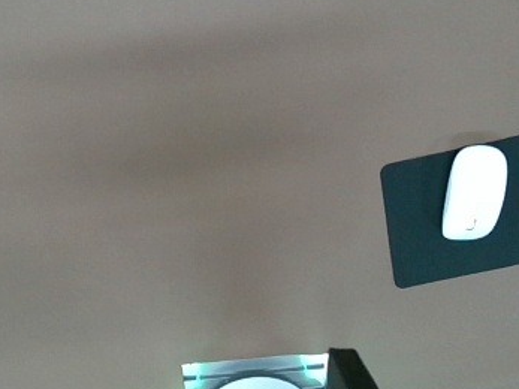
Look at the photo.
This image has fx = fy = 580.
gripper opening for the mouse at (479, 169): 59 millimeters
